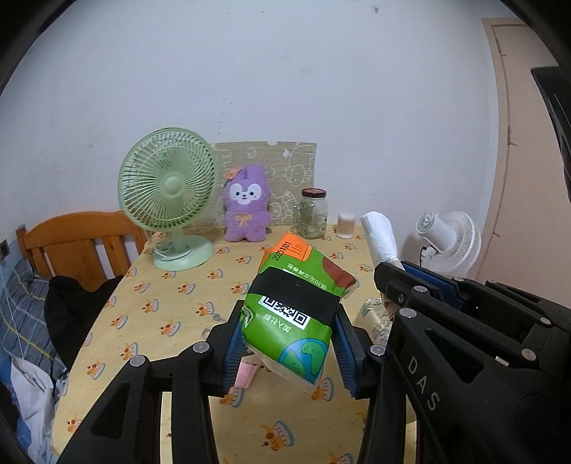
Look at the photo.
The point at <184, 242> is how far from the camera?
A: 52 centimeters
B: 210 centimeters
C: 83 centimeters
D: 132 centimeters
A
Judging by depth only, is the point at <217, 368> nearer to the viewer than the point at <144, 89>?
A: No
B: Yes
B
Estimate, in the real 3D scene, the distance from the point at <217, 368> to the point at <144, 89>.
A: 165 centimeters
B: 37 centimeters
C: 17 centimeters
D: 78 centimeters
D
